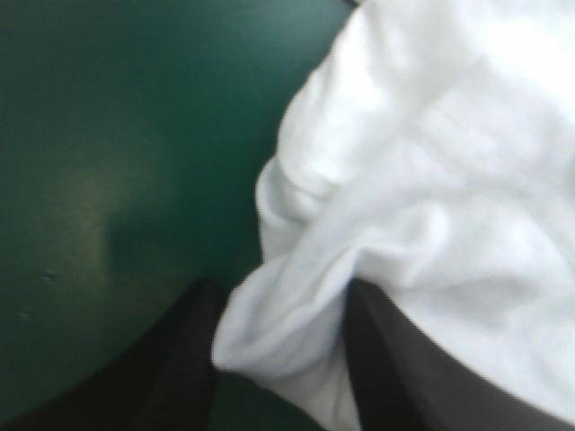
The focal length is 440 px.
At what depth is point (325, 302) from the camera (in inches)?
4.21

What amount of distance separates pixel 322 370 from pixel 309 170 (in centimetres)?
5.4

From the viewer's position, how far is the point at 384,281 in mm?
113

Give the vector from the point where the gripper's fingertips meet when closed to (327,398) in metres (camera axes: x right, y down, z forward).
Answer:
(0.010, 0.024, 0.001)

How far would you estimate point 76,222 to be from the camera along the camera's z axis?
0.387 ft

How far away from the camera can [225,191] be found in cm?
11.6

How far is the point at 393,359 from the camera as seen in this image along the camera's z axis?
79 millimetres

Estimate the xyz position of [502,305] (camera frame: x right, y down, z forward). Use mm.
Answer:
(57, 29, 116)

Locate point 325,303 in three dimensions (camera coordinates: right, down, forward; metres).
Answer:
(0.010, 0.026, 0.107)

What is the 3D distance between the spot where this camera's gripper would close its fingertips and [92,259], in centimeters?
5.5

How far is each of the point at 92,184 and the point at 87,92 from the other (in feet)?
0.077

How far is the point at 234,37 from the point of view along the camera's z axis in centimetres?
10.6

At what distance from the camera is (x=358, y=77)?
0.110 metres

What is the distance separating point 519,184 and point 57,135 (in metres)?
0.116

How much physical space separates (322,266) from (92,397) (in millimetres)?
59

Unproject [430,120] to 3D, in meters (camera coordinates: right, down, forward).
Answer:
(0.036, -0.018, 0.109)

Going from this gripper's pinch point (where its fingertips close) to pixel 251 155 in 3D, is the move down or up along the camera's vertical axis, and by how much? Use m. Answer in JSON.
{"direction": "up", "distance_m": 0.041}

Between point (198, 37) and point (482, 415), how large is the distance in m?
0.094

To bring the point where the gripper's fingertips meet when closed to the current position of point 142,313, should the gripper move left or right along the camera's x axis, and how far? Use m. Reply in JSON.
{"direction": "left", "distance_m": 0.041}

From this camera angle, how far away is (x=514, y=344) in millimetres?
119

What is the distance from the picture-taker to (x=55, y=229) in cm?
11.9

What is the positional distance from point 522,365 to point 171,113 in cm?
11.2
